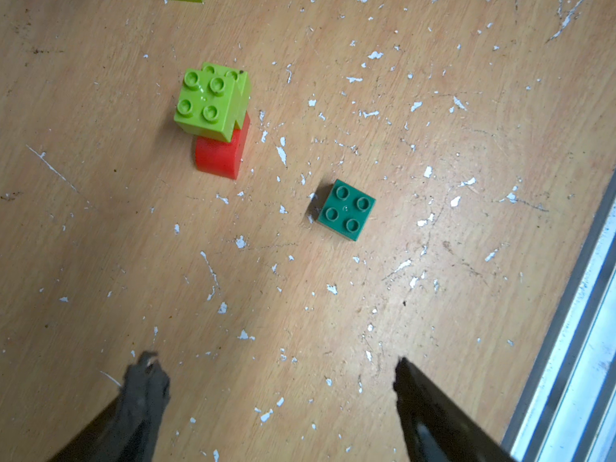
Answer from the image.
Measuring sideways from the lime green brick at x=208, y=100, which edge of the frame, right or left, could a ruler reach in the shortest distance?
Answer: left
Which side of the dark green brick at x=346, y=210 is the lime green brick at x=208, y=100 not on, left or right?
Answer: right
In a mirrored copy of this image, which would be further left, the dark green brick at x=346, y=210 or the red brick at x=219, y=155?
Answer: the dark green brick
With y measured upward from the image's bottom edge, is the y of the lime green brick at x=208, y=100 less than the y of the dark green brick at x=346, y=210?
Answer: no
